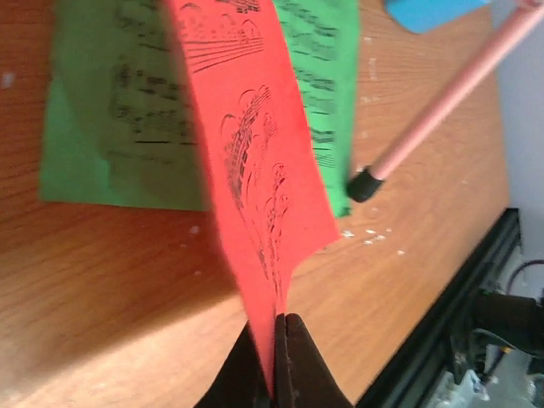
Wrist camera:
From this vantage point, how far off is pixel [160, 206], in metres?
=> Estimated at 0.177 m.
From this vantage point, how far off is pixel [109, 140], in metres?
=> Estimated at 0.160 m.
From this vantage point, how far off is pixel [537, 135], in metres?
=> Estimated at 0.655 m.
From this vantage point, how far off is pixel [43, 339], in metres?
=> Estimated at 0.141 m.
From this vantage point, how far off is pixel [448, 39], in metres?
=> Estimated at 0.470 m.
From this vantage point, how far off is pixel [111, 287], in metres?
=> Estimated at 0.160 m.
